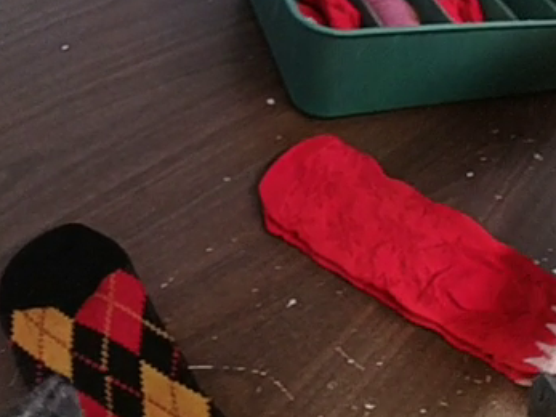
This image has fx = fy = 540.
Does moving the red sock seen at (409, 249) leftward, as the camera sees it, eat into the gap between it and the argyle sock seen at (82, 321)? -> yes
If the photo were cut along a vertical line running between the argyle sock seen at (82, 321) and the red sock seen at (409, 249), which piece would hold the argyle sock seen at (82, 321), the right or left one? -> left
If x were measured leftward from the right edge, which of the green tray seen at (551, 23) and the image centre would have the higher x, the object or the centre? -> the centre
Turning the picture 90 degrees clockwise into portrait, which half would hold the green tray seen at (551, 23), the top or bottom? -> bottom
